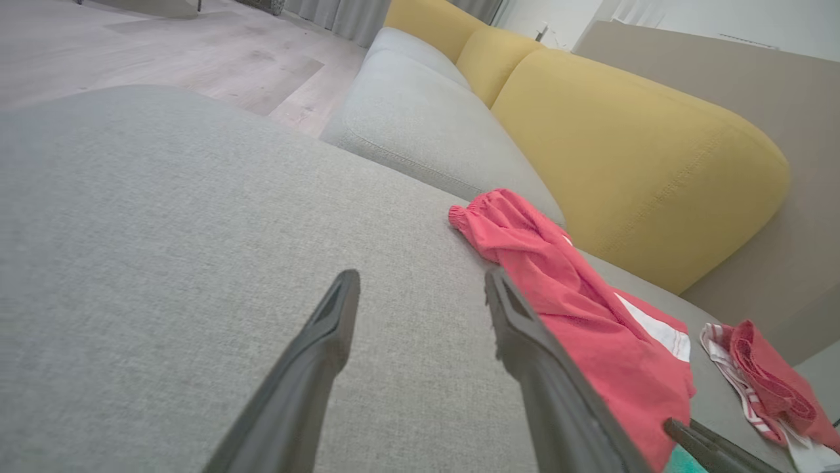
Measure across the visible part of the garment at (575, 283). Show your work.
Physical span ≈ 27.4 cm
Opposite edges: (497, 189), (689, 421)
Apparent span = sqrt((689 - 497)^2 + (421 - 189)^2) = 301 px
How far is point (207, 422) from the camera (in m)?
0.140
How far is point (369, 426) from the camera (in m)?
0.168
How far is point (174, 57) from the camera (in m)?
1.220
